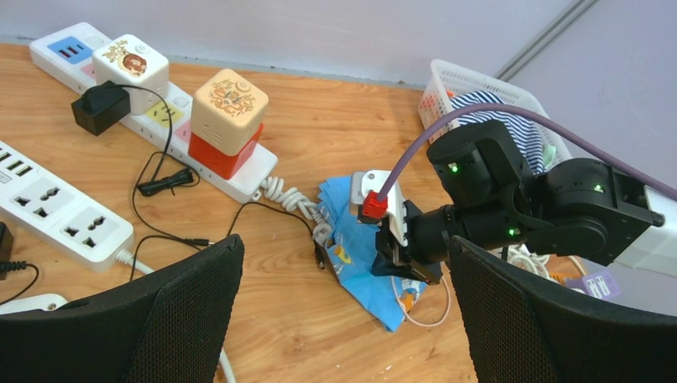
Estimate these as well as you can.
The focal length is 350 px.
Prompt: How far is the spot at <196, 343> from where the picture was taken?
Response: roughly 0.104 meters

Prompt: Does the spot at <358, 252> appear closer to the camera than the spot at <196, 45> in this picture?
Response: yes

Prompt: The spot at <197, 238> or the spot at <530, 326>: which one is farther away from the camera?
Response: the spot at <197, 238>

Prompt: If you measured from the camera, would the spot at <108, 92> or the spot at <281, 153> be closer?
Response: the spot at <108, 92>

